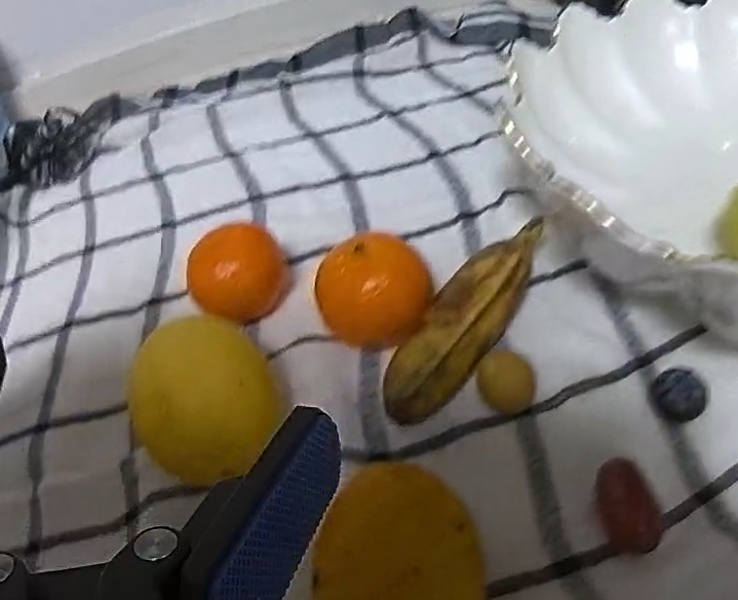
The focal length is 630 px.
The small yellow fruit located at x=507, y=379 vs the mango located at x=401, y=590, which is nearer the lens? The mango.
The yellow lemon located at x=204, y=397 vs the red fruit located at x=630, y=504, which is nearer the lens? The red fruit.
The surface at x=44, y=338 vs the surface at x=631, y=255, which is nearer the lens? The surface at x=631, y=255.
The spotted banana located at x=468, y=320 vs the surface at x=463, y=519, which is nearer the lens? The surface at x=463, y=519.
The surface at x=240, y=104 vs the dark berry located at x=678, y=391, which is nearer the lens? The dark berry located at x=678, y=391.
